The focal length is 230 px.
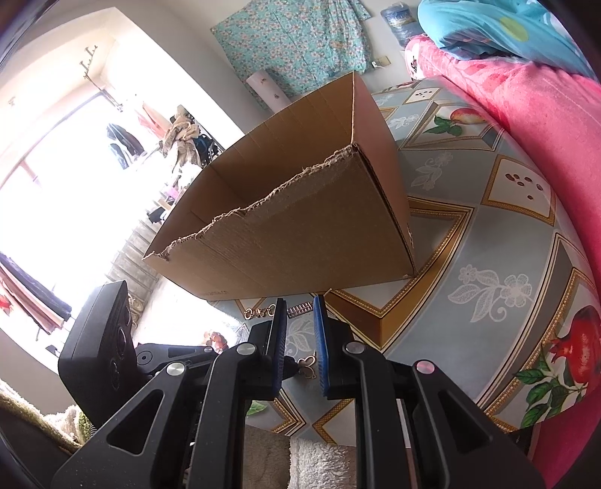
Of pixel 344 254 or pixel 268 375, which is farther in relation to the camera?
pixel 344 254

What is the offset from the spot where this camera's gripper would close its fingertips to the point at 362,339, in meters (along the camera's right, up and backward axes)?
(0.047, -0.030, -0.028)

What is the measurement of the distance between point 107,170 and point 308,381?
2.909 metres

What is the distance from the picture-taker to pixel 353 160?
3.76 inches

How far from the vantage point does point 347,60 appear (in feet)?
4.842

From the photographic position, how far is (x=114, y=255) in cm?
188.3

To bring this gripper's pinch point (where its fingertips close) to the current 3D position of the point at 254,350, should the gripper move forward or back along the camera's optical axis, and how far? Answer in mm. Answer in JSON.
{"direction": "back", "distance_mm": 51}

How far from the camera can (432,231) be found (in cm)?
16.8

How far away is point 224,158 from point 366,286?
1.062ft

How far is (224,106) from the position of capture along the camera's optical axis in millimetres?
1593

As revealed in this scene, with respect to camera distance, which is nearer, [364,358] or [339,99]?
[364,358]

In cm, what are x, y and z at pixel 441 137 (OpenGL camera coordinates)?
(17.2, 13.4, -21.4)

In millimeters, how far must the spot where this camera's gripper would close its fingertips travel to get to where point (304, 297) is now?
88

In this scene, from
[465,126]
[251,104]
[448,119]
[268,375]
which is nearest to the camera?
[268,375]

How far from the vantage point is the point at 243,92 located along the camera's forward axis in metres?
1.796

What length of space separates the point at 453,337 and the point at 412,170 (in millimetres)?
182

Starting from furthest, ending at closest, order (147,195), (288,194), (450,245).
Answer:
1. (147,195)
2. (450,245)
3. (288,194)

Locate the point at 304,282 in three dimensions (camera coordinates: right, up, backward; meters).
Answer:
(0.006, -0.029, -0.200)

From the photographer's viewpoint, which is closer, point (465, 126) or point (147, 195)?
point (465, 126)

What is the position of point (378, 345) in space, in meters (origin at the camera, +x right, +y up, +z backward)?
(0.057, -0.068, -0.147)

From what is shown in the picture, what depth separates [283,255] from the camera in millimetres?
169

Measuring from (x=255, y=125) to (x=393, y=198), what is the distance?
2.083 meters

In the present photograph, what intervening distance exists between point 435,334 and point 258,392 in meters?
0.118

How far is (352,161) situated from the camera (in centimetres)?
9.6

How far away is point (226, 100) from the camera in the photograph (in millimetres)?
1615

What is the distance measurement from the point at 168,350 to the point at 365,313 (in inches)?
6.59

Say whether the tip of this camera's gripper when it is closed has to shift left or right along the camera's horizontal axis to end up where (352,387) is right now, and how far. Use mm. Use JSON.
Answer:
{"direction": "right", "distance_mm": 18}
